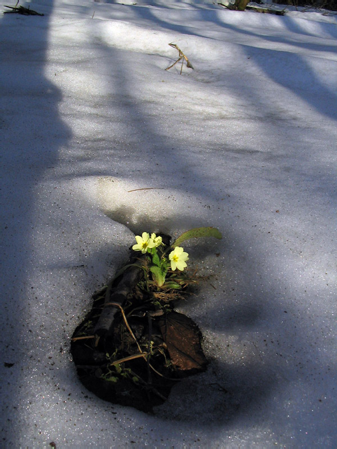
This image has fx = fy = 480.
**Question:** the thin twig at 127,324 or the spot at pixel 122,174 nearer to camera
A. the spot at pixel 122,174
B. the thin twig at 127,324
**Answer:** B

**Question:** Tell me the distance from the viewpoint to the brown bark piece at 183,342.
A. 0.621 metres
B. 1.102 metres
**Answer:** A

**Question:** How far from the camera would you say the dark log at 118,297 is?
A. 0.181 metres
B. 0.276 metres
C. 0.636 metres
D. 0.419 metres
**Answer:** C

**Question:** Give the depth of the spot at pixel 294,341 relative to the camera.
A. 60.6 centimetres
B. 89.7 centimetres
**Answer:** A

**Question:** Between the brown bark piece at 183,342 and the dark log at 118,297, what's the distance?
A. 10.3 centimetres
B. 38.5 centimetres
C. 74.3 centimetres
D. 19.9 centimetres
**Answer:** A

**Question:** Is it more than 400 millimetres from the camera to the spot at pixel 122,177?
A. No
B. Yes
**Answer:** B

